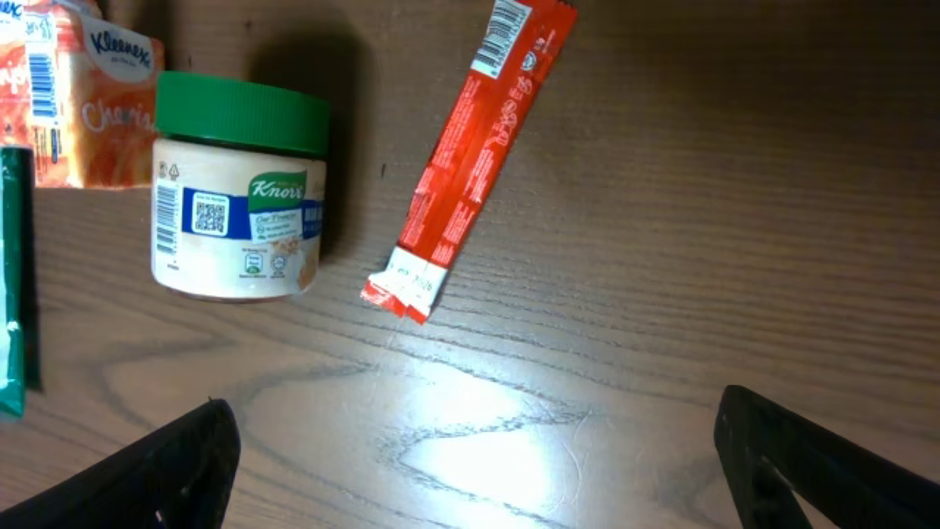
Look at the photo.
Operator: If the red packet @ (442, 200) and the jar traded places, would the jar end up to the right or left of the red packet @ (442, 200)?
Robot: Right.
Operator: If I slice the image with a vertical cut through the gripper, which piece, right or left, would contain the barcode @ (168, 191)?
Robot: Left.
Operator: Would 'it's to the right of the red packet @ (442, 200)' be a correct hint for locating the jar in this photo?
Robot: No.
